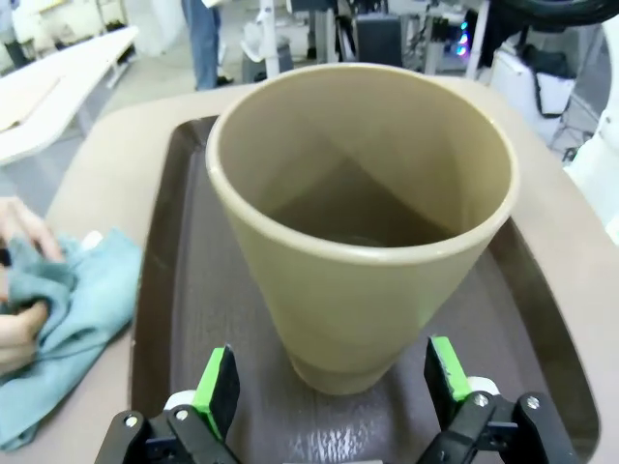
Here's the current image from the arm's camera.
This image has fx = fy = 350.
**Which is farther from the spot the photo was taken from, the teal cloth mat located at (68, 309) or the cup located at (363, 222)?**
The teal cloth mat lies farther out.

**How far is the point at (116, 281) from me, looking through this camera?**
It's 24.7 cm away.

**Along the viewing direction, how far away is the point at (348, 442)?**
That's 17.6 cm.

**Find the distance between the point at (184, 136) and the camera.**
The depth is 34.8 cm.

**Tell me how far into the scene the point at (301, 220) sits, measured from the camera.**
The camera is 15.5 cm from the point at (301, 220).

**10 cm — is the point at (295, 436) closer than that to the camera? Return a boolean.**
False

